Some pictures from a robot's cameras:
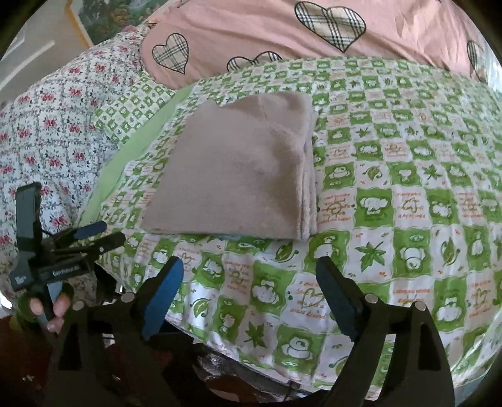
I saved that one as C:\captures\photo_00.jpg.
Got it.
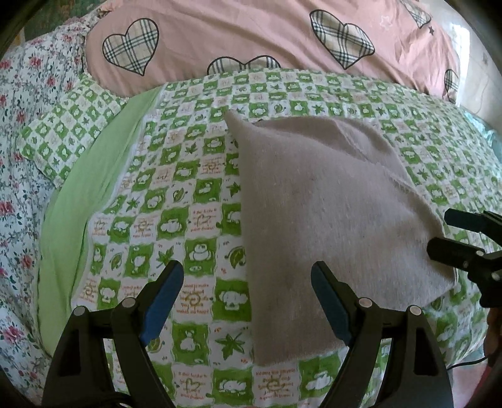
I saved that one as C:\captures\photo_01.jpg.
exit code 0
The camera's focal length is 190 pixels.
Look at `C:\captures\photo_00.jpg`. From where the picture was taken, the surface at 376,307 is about 61mm away.
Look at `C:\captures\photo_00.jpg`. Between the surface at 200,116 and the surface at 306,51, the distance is 429mm.
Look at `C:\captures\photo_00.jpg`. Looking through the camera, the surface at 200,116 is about 317mm away.
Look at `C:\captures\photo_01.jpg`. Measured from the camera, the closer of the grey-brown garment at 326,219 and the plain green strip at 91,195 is the grey-brown garment.
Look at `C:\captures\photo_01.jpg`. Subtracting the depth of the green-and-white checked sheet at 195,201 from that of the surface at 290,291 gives -114mm.
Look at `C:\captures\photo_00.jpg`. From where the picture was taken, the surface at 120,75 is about 554mm away.
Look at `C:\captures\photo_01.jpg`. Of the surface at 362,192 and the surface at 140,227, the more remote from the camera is the surface at 140,227.
